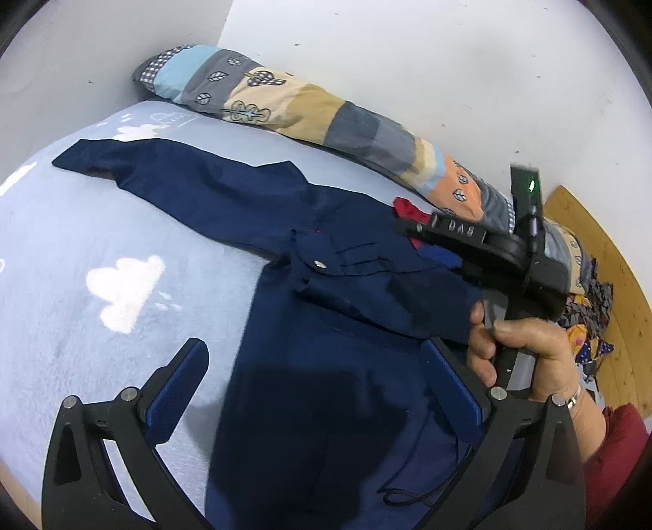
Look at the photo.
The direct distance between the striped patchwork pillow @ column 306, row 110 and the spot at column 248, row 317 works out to 52cm.
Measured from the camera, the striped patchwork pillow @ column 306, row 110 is 53cm away.
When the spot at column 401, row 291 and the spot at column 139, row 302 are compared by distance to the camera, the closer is the spot at column 139, row 302.
